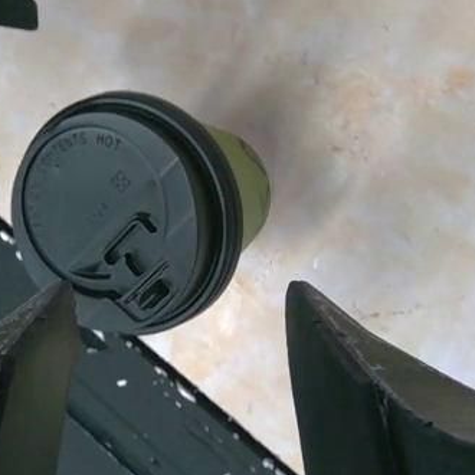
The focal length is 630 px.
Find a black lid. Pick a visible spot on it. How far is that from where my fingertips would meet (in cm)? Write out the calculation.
Where the fingertips would meet: at (181, 293), depth ~ 14.9 cm
Black lid: at (127, 196), depth ~ 21.4 cm
Ahead = object depth - fingertip depth = 21.4 - 14.9 = 6.5 cm
Right of the fingertips ~ -2.0 cm
Down from the fingertips ~ -2.4 cm
Distance = sqrt(ahead**2 + right**2 + down**2) = sqrt(6.5**2 + (-2.0)**2 + (-2.4)**2) = 7.2 cm
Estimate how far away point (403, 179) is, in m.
0.299
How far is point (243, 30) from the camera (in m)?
0.319
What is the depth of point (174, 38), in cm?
33.2
